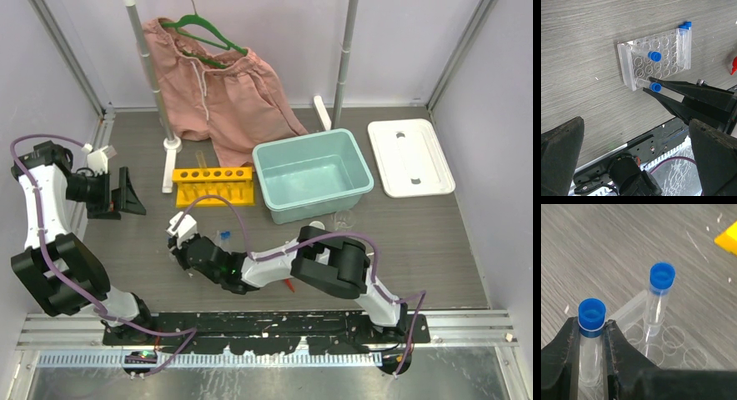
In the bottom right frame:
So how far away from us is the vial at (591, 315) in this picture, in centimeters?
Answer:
13
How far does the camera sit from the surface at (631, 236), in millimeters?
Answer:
263
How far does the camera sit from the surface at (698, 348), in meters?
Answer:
0.22
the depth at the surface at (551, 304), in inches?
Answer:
9
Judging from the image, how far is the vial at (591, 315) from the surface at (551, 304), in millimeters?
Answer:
118
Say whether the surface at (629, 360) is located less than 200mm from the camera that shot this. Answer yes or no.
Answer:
yes
